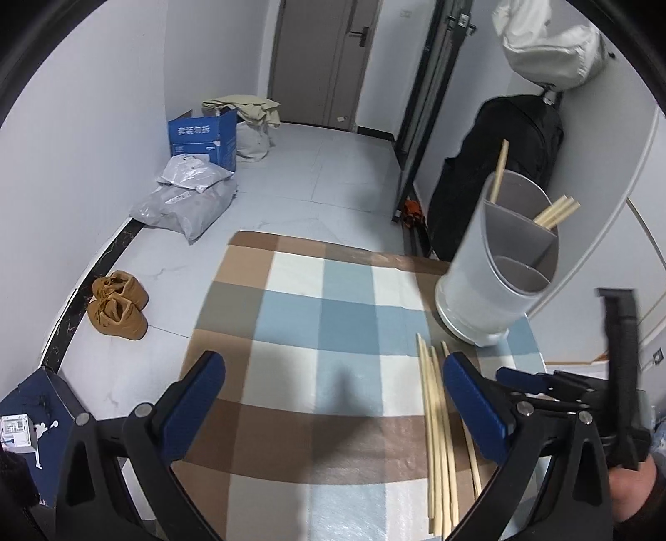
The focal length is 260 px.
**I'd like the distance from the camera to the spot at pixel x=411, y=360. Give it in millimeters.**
I'd say 248mm.

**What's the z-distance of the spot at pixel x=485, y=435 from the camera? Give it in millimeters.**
Somewhere near 63mm.

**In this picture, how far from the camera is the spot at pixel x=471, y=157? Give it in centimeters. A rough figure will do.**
About 47cm.

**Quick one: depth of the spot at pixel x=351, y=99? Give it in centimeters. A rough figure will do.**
The camera is 189cm from the spot at pixel x=351, y=99.

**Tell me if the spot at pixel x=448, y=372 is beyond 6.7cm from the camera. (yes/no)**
Yes.

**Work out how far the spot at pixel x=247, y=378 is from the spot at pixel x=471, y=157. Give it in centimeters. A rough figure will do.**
About 60cm, straight-line.

